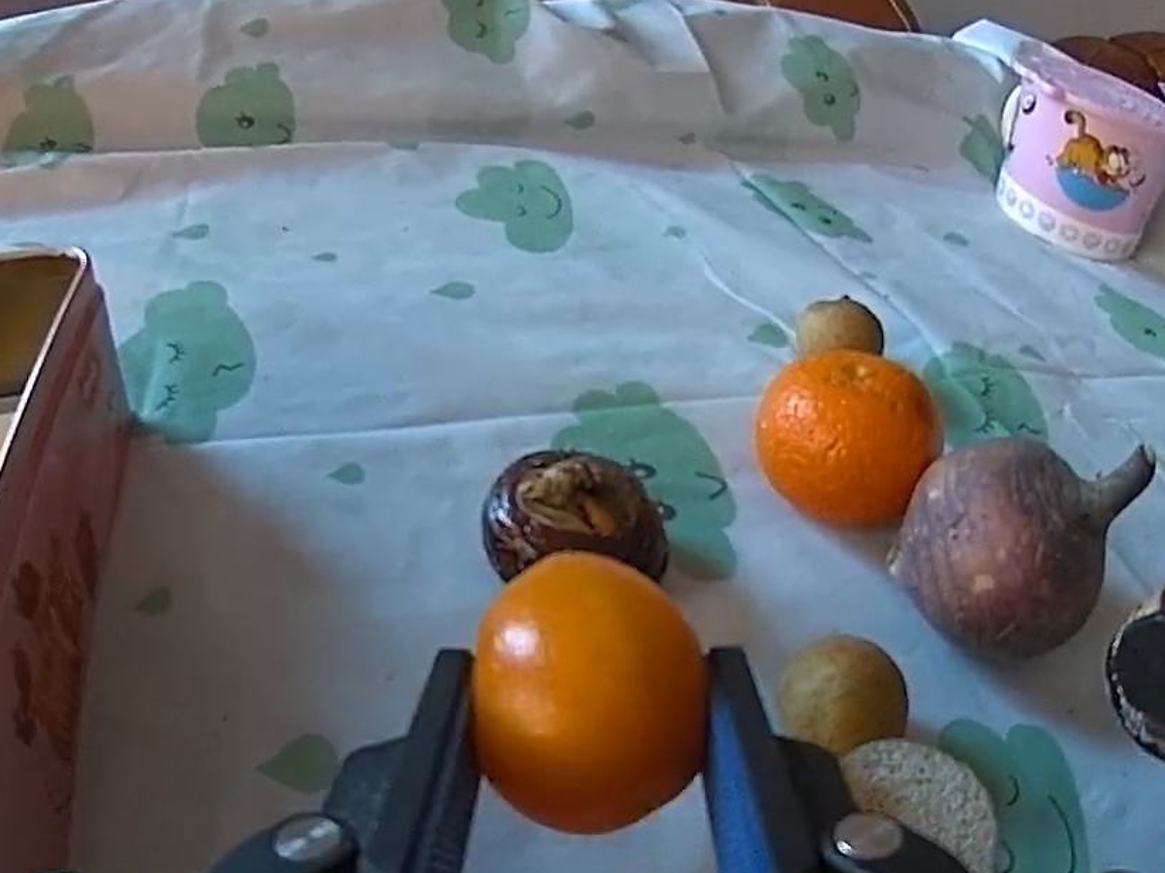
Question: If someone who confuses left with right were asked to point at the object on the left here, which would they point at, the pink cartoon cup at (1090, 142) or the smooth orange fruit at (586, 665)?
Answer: the pink cartoon cup

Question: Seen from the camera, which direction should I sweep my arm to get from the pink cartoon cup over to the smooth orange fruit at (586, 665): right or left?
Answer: left

